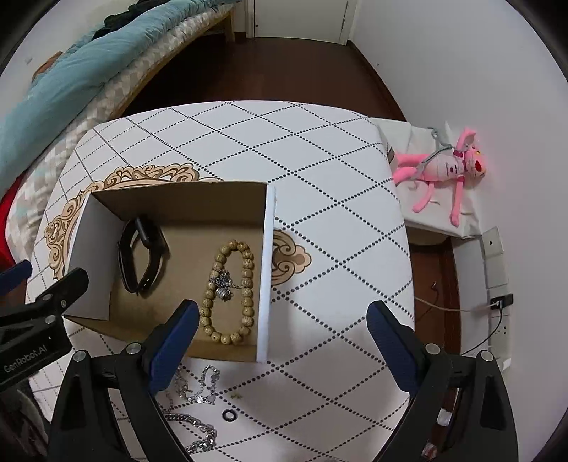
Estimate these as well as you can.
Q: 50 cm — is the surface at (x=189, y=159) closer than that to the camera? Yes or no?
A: Yes
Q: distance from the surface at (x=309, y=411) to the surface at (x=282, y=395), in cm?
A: 3.2 cm
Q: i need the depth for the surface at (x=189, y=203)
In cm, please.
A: 17.1 cm
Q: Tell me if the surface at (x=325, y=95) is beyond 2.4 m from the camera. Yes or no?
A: No
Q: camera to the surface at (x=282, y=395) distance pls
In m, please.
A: 0.161 m
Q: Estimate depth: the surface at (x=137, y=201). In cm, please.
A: 16.4 cm
